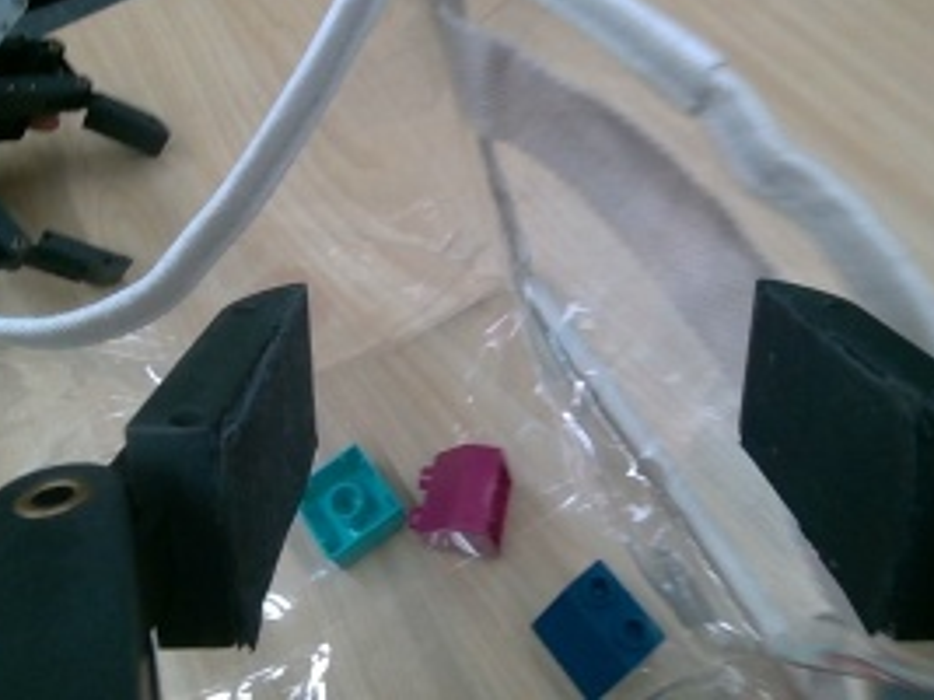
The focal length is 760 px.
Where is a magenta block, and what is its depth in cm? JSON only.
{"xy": [456, 516], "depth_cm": 26.2}
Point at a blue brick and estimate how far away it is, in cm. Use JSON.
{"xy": [596, 628], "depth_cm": 24.2}
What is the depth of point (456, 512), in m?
0.262
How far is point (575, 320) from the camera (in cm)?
33.4
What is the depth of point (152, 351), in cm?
34.6
